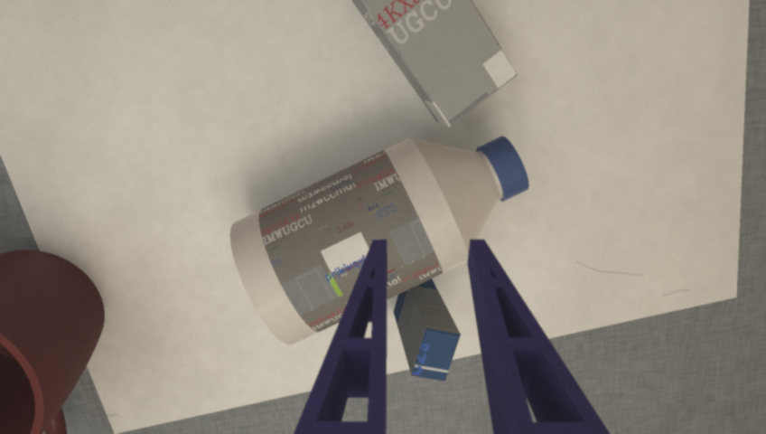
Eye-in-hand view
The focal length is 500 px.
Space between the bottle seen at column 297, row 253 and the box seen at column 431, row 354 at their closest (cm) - 0.9 centimeters
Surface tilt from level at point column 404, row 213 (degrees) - 19°
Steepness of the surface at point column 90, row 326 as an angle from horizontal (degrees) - 83°
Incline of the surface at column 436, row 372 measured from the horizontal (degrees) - 0°
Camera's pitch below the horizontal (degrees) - 72°
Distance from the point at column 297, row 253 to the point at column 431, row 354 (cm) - 7.9 centimeters
